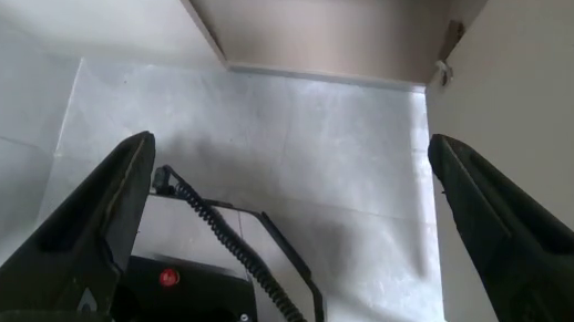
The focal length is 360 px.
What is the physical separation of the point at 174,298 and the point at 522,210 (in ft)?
1.76

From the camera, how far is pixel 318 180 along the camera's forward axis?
0.76 metres

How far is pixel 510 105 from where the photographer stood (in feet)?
1.16

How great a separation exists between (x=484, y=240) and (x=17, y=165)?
35.68 inches

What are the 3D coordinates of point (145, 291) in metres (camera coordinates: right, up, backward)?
(-0.215, -0.199, -0.545)

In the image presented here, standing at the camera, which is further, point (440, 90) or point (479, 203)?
point (440, 90)

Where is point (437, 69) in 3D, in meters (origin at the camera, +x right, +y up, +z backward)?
(0.253, 0.156, -0.625)

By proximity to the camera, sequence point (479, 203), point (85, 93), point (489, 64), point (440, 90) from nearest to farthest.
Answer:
point (479, 203) → point (489, 64) → point (440, 90) → point (85, 93)

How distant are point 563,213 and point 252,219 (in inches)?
14.20

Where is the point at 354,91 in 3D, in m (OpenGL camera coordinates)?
(0.141, 0.149, -0.777)

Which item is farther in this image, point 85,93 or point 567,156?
point 85,93

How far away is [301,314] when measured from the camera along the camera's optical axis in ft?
1.66

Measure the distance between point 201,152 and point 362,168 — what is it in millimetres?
351

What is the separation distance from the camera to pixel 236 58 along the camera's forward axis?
2.258ft

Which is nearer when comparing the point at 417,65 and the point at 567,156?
the point at 567,156

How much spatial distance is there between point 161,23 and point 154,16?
2.4cm

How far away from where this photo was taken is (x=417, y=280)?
69.6cm

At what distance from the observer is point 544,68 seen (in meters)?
0.30

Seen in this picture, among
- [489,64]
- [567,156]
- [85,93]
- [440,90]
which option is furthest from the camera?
[85,93]

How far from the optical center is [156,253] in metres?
0.55

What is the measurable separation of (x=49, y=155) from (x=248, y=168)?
0.48 metres

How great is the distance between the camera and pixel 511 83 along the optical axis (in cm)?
35.0

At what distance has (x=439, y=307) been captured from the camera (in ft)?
2.24
